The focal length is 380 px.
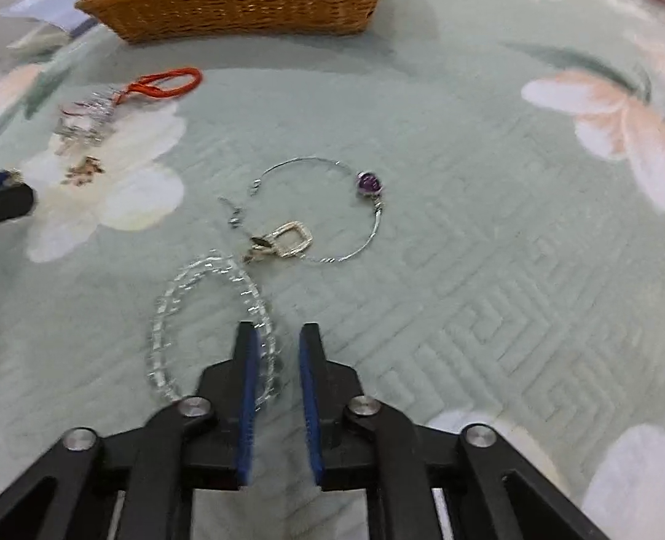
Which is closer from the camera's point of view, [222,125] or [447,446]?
[447,446]

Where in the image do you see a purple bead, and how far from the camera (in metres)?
(369, 185), 0.163 metres

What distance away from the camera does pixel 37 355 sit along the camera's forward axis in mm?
122

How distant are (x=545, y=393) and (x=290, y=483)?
93 millimetres

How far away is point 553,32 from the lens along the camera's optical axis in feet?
0.941

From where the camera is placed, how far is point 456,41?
0.252 meters

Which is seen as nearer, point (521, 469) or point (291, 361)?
point (521, 469)

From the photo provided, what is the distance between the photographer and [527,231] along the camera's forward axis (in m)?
0.153

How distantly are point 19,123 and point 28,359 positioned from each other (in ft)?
0.763

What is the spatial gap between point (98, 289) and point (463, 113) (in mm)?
212

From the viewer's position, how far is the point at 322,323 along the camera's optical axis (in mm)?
134

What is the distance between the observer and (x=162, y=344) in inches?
5.05

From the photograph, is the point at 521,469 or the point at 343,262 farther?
the point at 343,262

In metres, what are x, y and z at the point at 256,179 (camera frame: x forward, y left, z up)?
(0.171, 0.035, 0.042)

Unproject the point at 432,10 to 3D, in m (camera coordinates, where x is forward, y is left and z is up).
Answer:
(0.292, -0.107, 0.243)

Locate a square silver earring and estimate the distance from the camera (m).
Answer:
(289, 240), 0.152 m

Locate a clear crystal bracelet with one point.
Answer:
(174, 298)

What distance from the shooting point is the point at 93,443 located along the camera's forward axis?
5.9 cm

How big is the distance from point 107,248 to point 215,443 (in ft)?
0.402

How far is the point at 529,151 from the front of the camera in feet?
0.595
